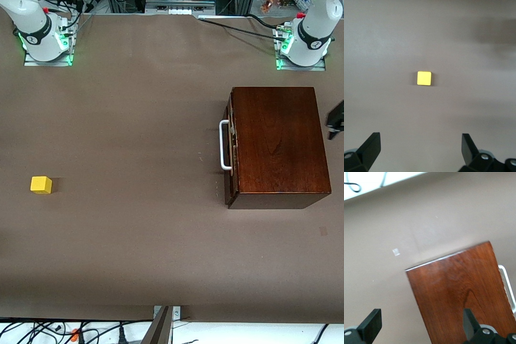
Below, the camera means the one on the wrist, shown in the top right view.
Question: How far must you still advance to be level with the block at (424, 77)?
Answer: About 14.1 in along the axis.

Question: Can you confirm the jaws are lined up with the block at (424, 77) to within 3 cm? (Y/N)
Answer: N.

